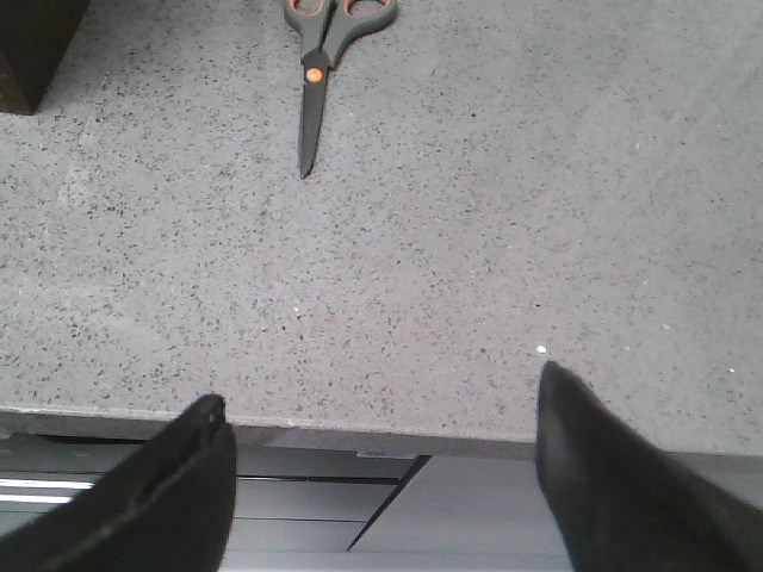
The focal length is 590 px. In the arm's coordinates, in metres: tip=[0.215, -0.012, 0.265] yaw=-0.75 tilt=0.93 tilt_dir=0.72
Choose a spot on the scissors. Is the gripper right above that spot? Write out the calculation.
Scissors: pixel (327, 29)
Going straight down, the gripper lands at: (348, 549)
Error right in the image ≈ -0.020 m
Error up in the image ≈ 0.328 m
Image right, in the arm's axes = (cos(yaw), sin(yaw)) = (cos(-0.75), sin(-0.75)) = (0.732, -0.682)
Image up, in the arm's axes = (-sin(yaw), cos(yaw)) = (0.682, 0.732)
Move = error right × image right + error up × image up = -0.020 × (0.732, -0.682) + 0.328 × (0.682, 0.732) = (0.209, 0.254) m
Target = tip + move = (0.215, -0.012) + (0.209, 0.254) = (0.424, 0.242) m
Length of the move = √(0.209² + 0.254²) = 0.329 m
Lined up (within 0.02 m)? 0.329 ≥ 0.02, so no
